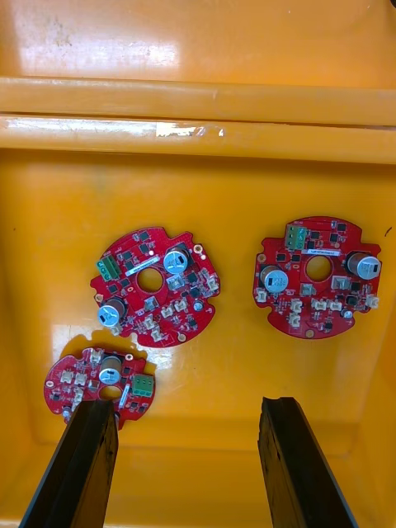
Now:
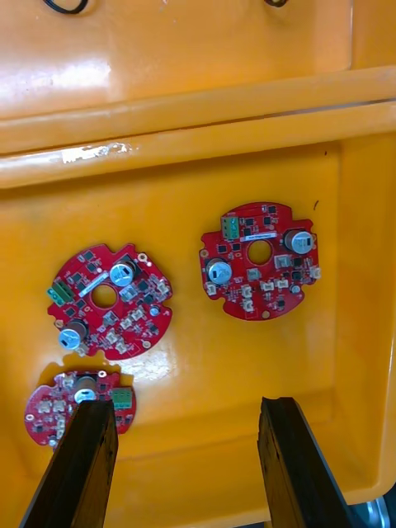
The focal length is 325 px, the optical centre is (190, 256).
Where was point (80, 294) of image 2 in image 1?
[126, 273]
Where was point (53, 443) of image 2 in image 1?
[66, 414]
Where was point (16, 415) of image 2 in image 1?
[35, 379]
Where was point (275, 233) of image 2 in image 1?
[339, 252]
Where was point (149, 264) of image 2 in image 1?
[203, 257]
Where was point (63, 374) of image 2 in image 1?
[91, 349]
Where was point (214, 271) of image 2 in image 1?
[270, 278]
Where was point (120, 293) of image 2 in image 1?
[167, 280]
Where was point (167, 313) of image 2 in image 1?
[209, 310]
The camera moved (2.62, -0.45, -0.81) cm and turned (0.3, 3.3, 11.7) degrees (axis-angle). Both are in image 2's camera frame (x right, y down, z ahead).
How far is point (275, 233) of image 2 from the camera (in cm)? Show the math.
Same point in image 1: (339, 252)
Lens distortion: small
With the camera's turn undone = (339, 252) rotated by (-0.3, -3.3, -11.7) degrees = (313, 226)
Disparity in x = 313 - 275 = 38 px
Pixels from centre = 313 - 190 = 123 px
Depth = (focal length * move right - pixels from centre * move ahead) / disparity = (325 * 2.62 - 123 * (-0.81)) / 38 = (851.5 - (-99.63)) / 38 = 951.13 / 38 = 25.0 cm
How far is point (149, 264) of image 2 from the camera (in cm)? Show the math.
Same point in image 1: (203, 257)
Lens distortion: small
With the camera's turn undone = (203, 257) rotated by (-0.3, -3.3, -11.7) degrees = (185, 258)
Disparity in x = 185 - 149 = 36 px
Pixels from centre = 185 - 190 = -5 px
Depth = (focal length * move right - pixels from centre * move ahead) / disparity = (325 * 2.62 - (-5) * (-0.81)) / 36 = (851.5 - 4.05) / 36 = 847.45 / 36 = 23.5 cm
